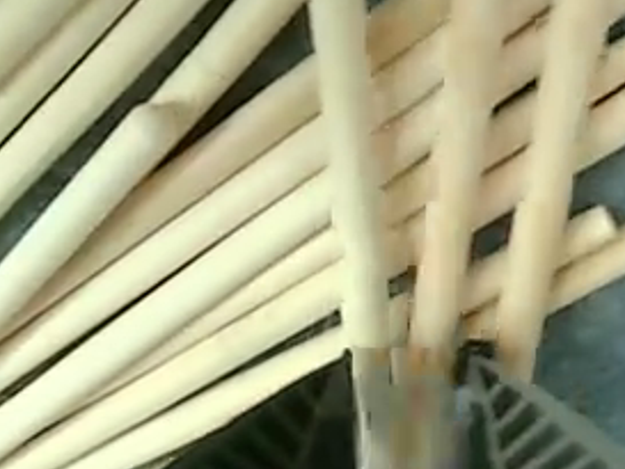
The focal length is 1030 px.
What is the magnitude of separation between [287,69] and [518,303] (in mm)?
40

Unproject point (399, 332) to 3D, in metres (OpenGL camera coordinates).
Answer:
(0.011, -0.012, -0.130)

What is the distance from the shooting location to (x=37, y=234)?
0.13 meters

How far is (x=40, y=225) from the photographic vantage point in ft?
0.42

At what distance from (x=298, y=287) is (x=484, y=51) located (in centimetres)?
3.9

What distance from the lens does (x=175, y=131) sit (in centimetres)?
12.0

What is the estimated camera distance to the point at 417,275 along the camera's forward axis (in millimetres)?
127

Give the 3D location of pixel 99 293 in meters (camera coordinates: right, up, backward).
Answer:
(-0.027, -0.008, -0.133)

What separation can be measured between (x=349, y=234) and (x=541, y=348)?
0.106 ft

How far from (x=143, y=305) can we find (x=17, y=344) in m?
0.02

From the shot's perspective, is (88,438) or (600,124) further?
(88,438)

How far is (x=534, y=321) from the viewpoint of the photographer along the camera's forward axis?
0.419 feet

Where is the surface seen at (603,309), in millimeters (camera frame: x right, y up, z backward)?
(38, -10, -131)

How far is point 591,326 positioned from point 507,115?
33 mm

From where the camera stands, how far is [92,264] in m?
0.13

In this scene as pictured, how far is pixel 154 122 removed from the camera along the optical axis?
11.9cm

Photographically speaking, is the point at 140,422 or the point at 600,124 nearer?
the point at 600,124

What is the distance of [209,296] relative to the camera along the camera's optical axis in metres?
0.13

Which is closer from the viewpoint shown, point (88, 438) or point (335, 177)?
point (335, 177)

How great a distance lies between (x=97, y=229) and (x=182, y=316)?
15mm

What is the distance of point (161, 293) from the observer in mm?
133
